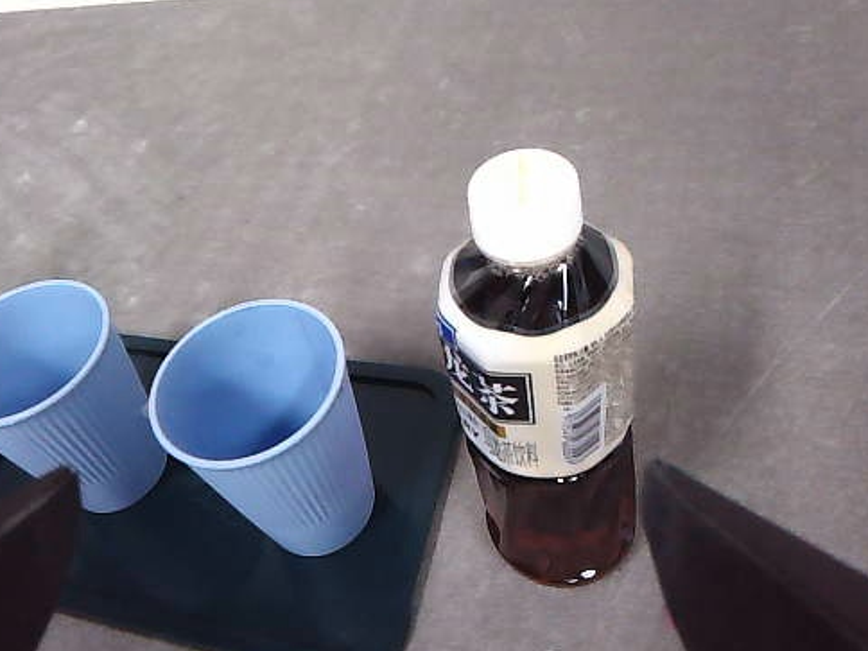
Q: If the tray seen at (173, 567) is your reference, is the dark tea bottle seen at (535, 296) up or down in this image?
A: Up
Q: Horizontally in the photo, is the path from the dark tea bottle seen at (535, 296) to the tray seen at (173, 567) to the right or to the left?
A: Left
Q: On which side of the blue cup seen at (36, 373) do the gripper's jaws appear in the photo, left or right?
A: Right
